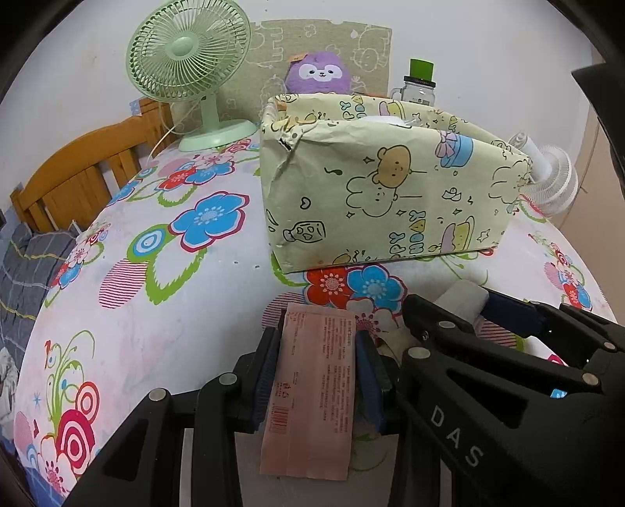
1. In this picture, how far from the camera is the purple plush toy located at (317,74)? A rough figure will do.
about 36 cm
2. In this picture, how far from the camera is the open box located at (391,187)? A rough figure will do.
about 12 cm
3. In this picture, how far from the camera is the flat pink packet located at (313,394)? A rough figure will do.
about 10 cm
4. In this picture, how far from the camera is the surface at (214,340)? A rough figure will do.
about 13 cm
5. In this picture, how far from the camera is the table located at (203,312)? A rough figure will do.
about 14 cm
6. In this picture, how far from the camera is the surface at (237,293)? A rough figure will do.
about 15 cm
